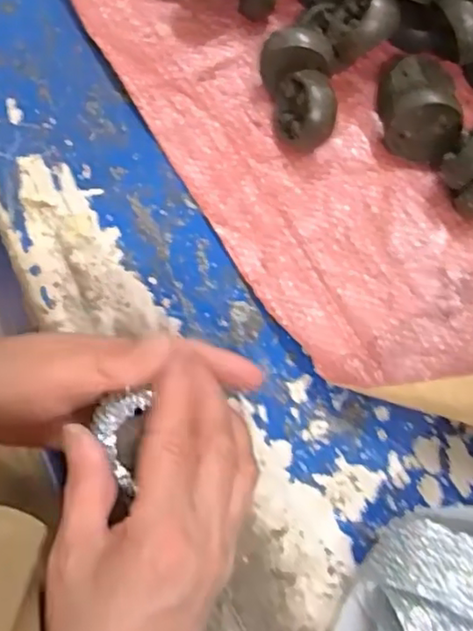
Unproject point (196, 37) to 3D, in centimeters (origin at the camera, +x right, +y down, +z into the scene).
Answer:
(-3.0, -20.5, 44.5)

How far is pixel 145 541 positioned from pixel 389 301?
21.4cm

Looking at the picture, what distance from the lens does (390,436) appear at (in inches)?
14.95

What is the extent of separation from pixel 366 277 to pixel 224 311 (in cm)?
9.3

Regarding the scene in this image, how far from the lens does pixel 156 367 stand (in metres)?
0.29

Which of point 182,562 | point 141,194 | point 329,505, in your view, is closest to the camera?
point 182,562

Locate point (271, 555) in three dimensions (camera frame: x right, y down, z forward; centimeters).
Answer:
(1.9, 12.6, 36.3)

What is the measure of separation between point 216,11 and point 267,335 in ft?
0.82

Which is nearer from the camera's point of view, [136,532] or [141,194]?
[136,532]

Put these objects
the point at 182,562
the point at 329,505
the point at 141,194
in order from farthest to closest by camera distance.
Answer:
1. the point at 141,194
2. the point at 329,505
3. the point at 182,562

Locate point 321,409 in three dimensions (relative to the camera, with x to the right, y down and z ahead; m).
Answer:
(0.050, 0.053, 0.382)

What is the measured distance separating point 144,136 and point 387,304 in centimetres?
19.6

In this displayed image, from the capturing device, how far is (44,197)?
16.09 inches

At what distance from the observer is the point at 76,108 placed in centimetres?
42.8

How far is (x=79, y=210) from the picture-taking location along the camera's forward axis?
40.9 centimetres

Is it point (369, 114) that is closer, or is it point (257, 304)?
point (257, 304)

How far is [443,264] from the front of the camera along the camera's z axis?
1.330ft

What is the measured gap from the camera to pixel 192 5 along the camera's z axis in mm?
454

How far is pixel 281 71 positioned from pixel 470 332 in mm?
207

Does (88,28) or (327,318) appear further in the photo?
(88,28)

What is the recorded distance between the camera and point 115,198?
1.348 ft

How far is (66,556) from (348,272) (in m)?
0.23

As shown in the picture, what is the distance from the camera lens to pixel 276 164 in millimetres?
419
